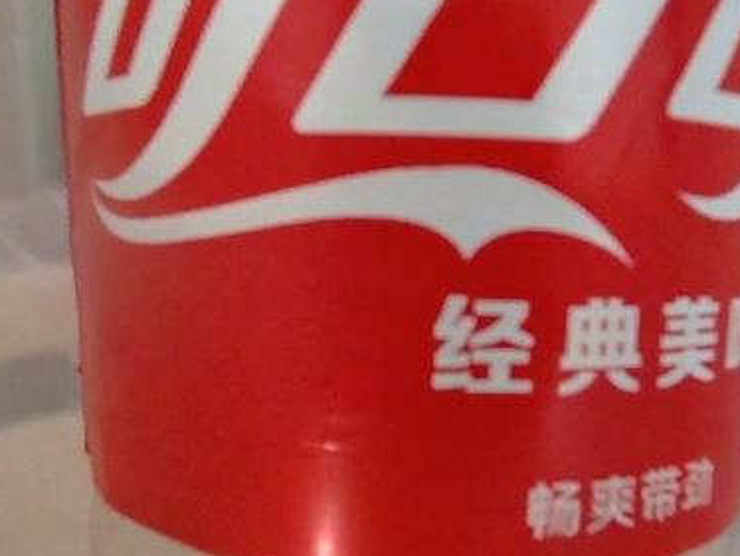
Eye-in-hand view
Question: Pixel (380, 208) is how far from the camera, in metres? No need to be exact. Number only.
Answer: 0.05

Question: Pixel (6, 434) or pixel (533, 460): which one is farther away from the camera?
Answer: pixel (6, 434)

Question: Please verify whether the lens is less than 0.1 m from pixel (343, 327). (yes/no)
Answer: yes

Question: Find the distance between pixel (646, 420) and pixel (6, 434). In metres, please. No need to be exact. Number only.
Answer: 0.20

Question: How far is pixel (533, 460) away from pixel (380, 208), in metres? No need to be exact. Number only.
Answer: 0.02

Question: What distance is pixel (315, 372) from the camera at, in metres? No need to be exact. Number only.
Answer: 0.05

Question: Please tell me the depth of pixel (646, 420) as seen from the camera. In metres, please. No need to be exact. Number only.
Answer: 0.06

